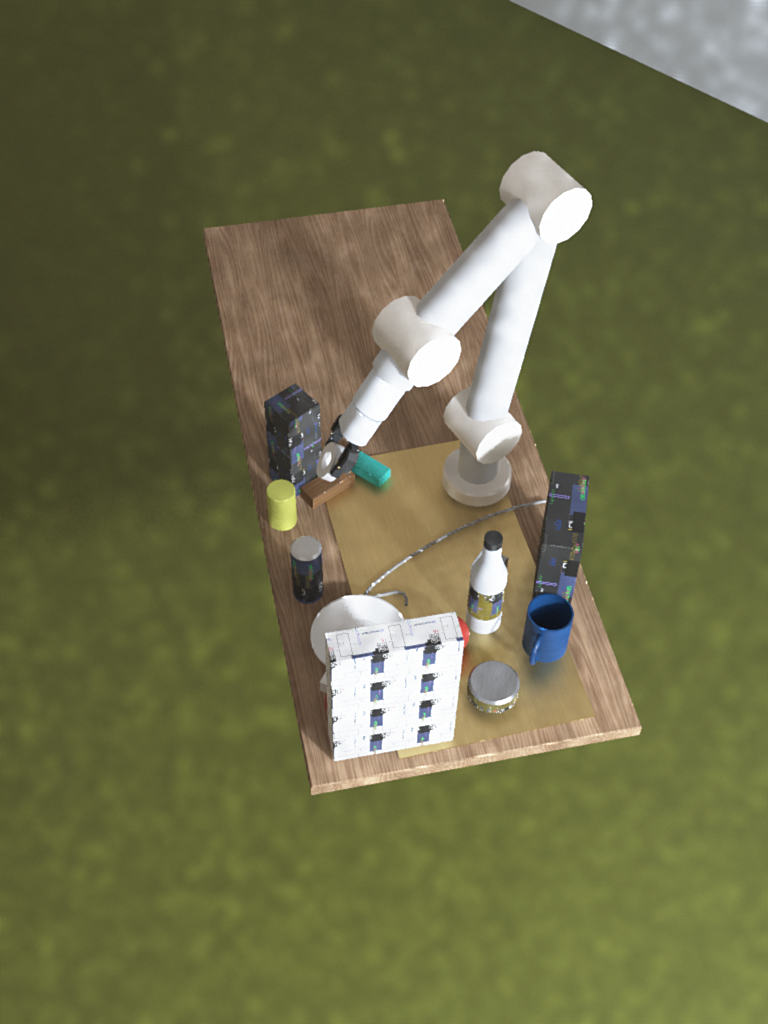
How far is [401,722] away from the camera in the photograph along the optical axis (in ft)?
6.777

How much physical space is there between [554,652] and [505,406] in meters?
0.431

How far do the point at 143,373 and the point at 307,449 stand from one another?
1613mm

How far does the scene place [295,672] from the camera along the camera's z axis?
7.297 ft

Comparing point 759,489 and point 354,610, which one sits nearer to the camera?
point 354,610

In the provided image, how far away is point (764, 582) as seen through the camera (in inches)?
134.97

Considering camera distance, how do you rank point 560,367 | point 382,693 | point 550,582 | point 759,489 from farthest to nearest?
point 560,367 > point 759,489 > point 550,582 > point 382,693

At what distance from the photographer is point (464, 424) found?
2331 millimetres

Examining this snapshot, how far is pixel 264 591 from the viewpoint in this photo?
3.388m

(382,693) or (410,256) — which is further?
(410,256)

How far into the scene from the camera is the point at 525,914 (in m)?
2.865

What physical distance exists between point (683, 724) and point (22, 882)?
155.5 centimetres

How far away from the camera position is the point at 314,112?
4.684 meters

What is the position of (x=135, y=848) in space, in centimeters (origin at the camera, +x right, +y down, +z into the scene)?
(-55.2, 74.7, 294.7)

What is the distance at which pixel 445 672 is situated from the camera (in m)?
1.976

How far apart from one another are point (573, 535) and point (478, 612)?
21.8cm

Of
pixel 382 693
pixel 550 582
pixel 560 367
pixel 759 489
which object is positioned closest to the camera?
pixel 382 693

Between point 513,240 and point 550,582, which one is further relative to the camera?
point 550,582

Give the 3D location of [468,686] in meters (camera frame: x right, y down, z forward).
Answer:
(0.138, 0.286, 2.175)

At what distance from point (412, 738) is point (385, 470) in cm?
56.8

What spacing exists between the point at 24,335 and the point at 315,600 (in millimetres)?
2028

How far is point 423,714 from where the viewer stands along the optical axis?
81.12 inches

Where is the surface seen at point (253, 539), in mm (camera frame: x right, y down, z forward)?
(-343, 72, 3492)
